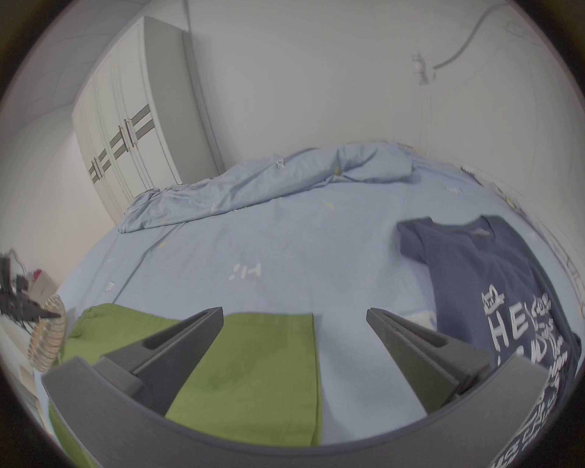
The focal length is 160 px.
Q1. Can you tell if the point at (230, 109) is closer to the camera than the point at (301, 338)? Return a boolean.
A1. False

Q2. Which is farther out, the point at (319, 327) or the point at (255, 300)? Tell me briefly.
A2. The point at (255, 300) lies farther out.

Q3. Can you tell me which is farther away, the point at (405, 118) or the point at (189, 140)? Tell me briefly.
A3. That would be the point at (189, 140).

Q4. What's the z-distance of the point at (228, 334) from the camera? I need it in millimeters. Tell me briefly.
A4. Its depth is about 142 mm.

Q5. Estimate the true distance between the point at (230, 109) and the point at (189, 140). I need it in millimeters. Tell me briefly.
A5. Approximately 429 mm.

Q6. How far would I have to move to get from the point at (228, 334) to the point at (319, 327) in a straight line? I need it in millimeters. Tell me briefly.
A6. I get 95 mm.

Q7. Roughly how far is the point at (255, 300) from the point at (301, 338) in the actual scene? I need it in millimeters. Tell me briefly.
A7. Around 75 mm.

